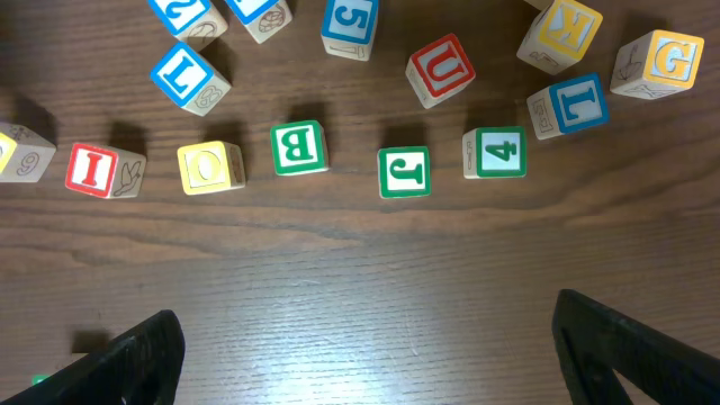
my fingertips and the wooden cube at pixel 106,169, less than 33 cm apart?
Yep
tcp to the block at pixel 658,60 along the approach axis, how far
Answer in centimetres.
Something like 15.7 cm.
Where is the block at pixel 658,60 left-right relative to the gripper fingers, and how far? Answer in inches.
Maybe 7.0 in to the right.
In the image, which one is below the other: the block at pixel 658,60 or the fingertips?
The fingertips appear below the block at pixel 658,60 in the image.
